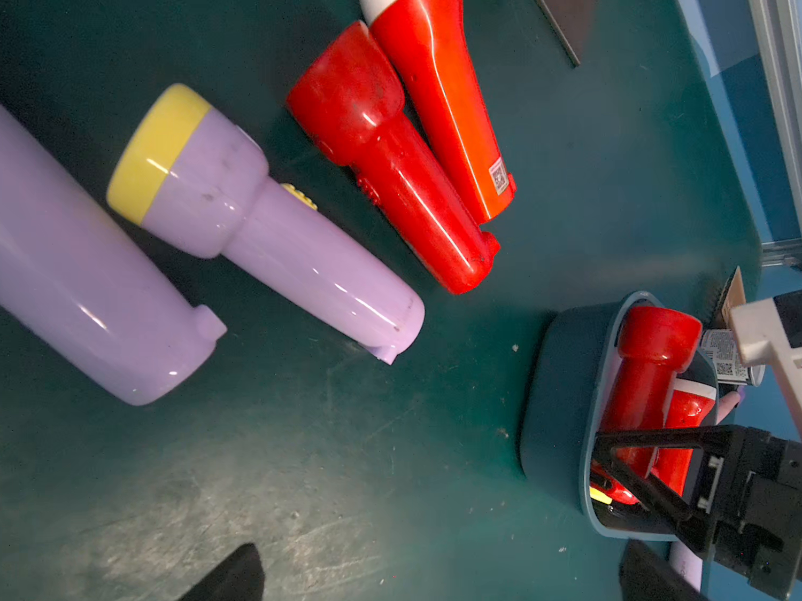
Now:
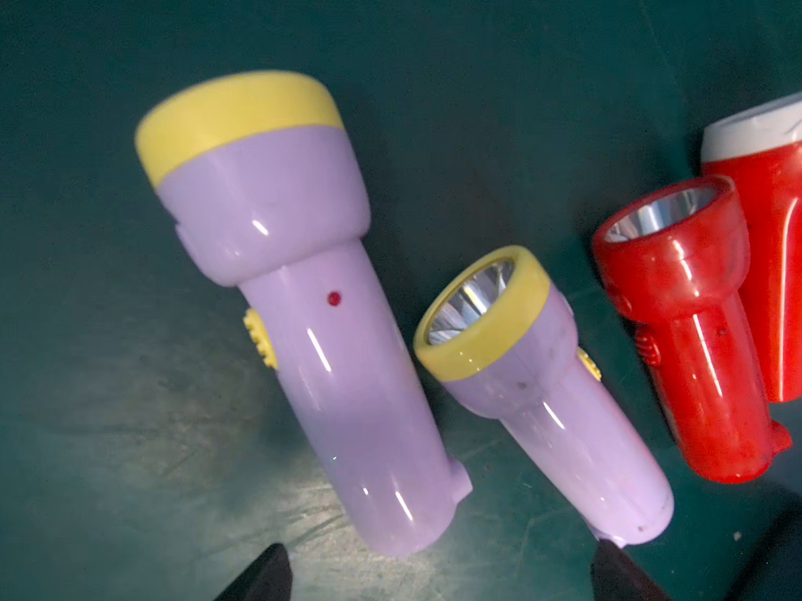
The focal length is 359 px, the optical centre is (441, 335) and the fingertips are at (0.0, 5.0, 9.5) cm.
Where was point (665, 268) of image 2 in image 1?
[329, 98]
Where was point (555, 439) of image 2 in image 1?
[282, 259]
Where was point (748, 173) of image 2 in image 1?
[392, 27]
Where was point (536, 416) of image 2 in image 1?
[250, 238]
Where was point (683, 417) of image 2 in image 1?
[420, 245]
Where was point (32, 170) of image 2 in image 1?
out of view
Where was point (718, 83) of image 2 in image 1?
out of view
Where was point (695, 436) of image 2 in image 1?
[434, 259]
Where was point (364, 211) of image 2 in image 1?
out of view
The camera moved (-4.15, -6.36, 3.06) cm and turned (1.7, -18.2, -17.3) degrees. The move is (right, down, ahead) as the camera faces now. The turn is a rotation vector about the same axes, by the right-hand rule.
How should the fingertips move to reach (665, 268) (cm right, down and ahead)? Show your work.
Match in image 1: (329, 98)
Lens distortion: small
Without the rotation = (329, 98) rotated by (-1.7, 18.2, 17.3) degrees = (516, 112)
Parallax in y = 112 - 268 = -156 px
Pixels from centre = 112 - 335 = -223 px
Depth = (focal length * move down - pixels from centre * move ahead) / parallax = (359 * (-6.36) - (-223) * 3.06) / (-156) = (-2283.24 - (-682.38)) / (-156) = -1600.86 / (-156) = 10.3 cm
Right of the camera = (x - centre x) * depth / focal length = (665 - 441) * 10.3 / 359 = 6.4 cm
Down from the camera = (y - centre y) * depth / focal length = (268 - 335) * 10.3 / 359 = -1.9 cm
From the fingertips = (right, down, depth) - fingertips = (6.4, -1.9, 10.3) - (0.0, 5.0, 9.5) = (6.4, -6.9, 0.8) cm
Between the fingers? no
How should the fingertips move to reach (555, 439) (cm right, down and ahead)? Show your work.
Match in image 1: (282, 259)
Lens distortion: small
Without the rotation = (282, 259) rotated by (-1.7, 18.2, 17.3) degrees = (429, 251)
Parallax in y = 251 - 439 = -188 px
Pixels from centre = 251 - 335 = -84 px
Depth = (focal length * move down - pixels from centre * move ahead) / parallax = (359 * (-6.36) - (-84) * 3.06) / (-188) = (-2283.24 - (-257.04)) / (-188) = -2026.2 / (-188) = 10.8 cm
Right of the camera ≈ 3.4 cm
Down from the camera ≈ 2.9 cm
From the fingertips = (right, down, depth) - fingertips = (3.4, 2.9, 10.8) - (0.0, 5.0, 9.5) = (3.4, -2.1, 1.3) cm
Between the fingers? no
